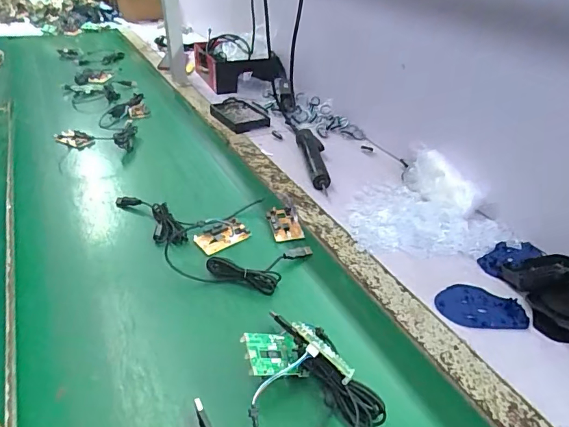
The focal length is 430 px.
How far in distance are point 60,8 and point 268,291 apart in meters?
2.320

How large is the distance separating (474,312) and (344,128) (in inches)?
23.92

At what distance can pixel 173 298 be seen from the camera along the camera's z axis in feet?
1.843

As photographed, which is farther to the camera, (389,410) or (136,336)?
(136,336)

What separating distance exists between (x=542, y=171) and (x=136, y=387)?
1080mm

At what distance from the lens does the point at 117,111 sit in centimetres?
110.3

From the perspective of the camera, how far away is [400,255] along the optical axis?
0.637m

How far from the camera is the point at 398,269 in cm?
61.2

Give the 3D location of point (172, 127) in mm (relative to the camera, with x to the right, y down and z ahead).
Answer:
(-270, -206, 1034)

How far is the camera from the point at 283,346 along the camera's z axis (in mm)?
459

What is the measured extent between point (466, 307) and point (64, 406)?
1.565 feet

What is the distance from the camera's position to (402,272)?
606 millimetres

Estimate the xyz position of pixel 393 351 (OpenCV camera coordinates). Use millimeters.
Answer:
(123, 156, 484)

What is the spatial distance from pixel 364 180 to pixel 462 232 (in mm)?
219

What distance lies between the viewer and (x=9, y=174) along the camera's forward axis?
0.798 m

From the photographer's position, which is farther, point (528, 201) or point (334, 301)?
point (528, 201)

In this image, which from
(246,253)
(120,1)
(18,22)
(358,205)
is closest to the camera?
(246,253)

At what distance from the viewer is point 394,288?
0.577 meters

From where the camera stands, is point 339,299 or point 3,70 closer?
point 339,299

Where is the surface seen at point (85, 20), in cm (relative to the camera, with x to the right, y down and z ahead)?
(-98.8, -95.8, 213.8)

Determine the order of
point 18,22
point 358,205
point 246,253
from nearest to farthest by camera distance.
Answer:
point 246,253, point 358,205, point 18,22

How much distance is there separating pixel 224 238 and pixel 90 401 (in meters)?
0.285

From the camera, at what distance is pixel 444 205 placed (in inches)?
28.70
